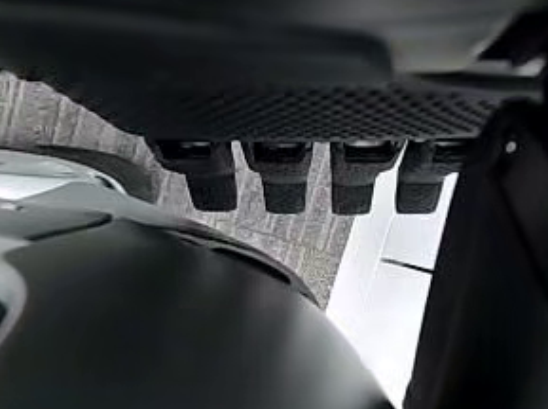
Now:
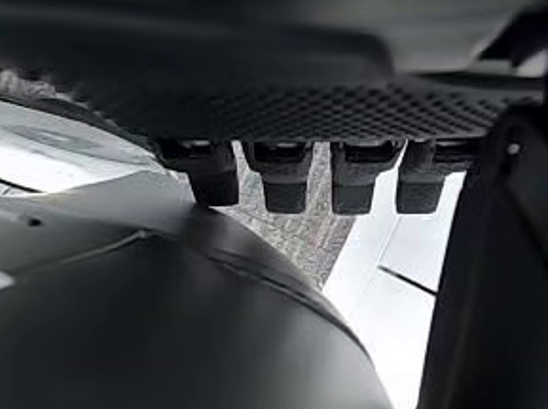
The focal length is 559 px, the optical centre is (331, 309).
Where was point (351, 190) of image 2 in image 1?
on the gripper
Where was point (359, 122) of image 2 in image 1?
on the gripper
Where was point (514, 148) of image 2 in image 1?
on the gripper
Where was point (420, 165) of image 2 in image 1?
on the gripper
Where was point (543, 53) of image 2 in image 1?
on the gripper
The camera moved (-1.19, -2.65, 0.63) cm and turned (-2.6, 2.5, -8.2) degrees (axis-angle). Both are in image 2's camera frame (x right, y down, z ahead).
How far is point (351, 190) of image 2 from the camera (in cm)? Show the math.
Same point in image 1: it moves with the camera, so can't triangulate
Depth ≈ 15.1 cm
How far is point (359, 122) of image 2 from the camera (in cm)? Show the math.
Same point in image 1: it moves with the camera, so can't triangulate
Depth ≈ 8.2 cm
